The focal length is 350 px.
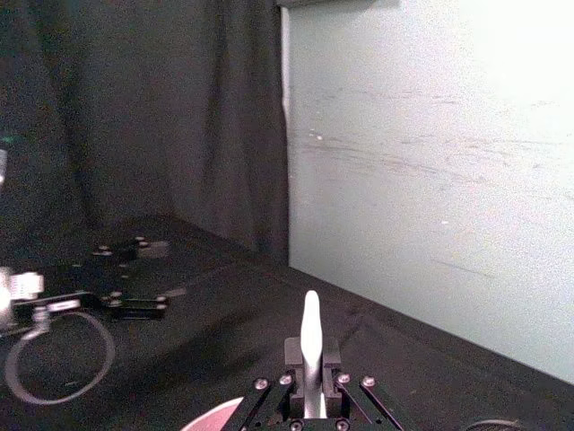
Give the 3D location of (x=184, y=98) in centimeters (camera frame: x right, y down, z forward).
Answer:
(-23.2, -26.8, 80.2)

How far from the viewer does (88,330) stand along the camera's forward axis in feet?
1.514

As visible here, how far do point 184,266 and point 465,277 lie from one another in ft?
1.850

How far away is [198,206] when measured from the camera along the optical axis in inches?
36.00

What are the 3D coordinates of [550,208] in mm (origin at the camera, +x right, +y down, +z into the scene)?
(455, -13, 603)

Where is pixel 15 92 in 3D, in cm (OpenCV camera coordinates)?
(-47.5, -21.8, 61.4)

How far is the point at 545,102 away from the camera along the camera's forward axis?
0.570 metres

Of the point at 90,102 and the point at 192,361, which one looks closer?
the point at 192,361

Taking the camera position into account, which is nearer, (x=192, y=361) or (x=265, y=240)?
(x=192, y=361)

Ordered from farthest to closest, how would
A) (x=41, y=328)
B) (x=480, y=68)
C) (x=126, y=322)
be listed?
1. (x=480, y=68)
2. (x=126, y=322)
3. (x=41, y=328)

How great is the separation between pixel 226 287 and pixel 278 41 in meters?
0.600

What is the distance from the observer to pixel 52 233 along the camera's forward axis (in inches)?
28.77

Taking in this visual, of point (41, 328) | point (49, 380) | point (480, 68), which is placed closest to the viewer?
point (41, 328)

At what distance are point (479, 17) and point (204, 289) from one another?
0.643m

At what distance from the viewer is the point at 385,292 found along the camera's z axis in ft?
2.840

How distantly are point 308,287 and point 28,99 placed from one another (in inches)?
23.59

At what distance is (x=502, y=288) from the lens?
0.688m

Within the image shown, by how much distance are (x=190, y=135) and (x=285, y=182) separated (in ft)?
0.874

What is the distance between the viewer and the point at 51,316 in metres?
0.331

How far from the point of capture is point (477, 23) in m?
0.598

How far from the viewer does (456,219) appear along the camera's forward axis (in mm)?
710

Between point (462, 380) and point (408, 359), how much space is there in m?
0.059

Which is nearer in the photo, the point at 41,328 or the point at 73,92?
the point at 41,328
